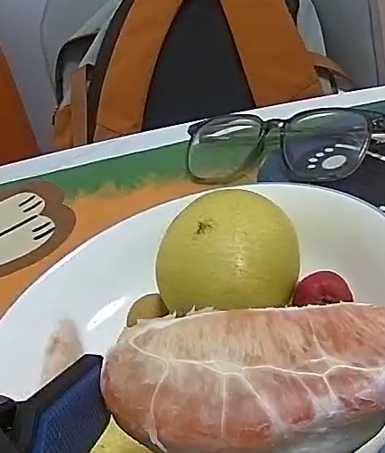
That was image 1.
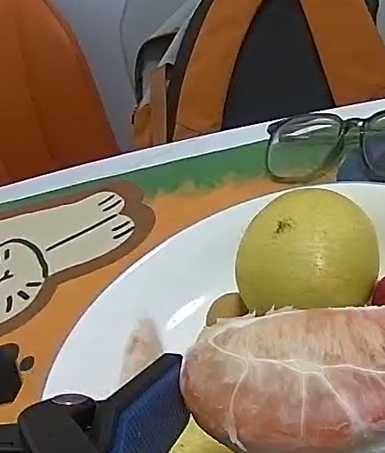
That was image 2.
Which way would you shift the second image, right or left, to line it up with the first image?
left

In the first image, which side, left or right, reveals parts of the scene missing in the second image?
right

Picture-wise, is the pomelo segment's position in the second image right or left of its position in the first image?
right

